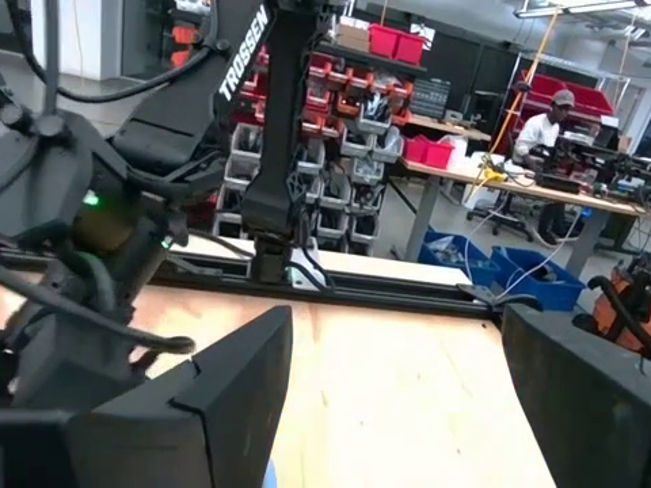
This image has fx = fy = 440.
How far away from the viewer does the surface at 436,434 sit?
About 44.1 centimetres
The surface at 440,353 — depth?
About 57.4 centimetres
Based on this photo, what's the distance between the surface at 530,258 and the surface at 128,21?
About 495.6 centimetres
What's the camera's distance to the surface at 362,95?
About 209.3 centimetres
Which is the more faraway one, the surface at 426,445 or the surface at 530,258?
The surface at 530,258
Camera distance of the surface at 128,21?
About 505.5 centimetres
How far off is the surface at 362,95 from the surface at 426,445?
About 190.2 centimetres
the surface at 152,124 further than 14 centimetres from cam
Yes
